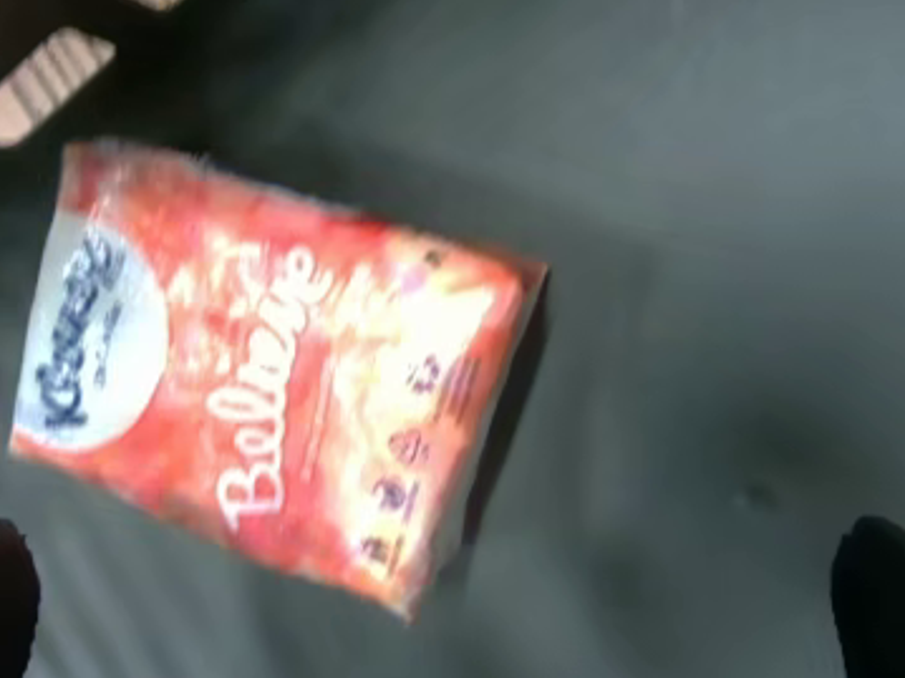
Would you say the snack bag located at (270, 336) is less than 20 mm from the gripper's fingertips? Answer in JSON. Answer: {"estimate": false}
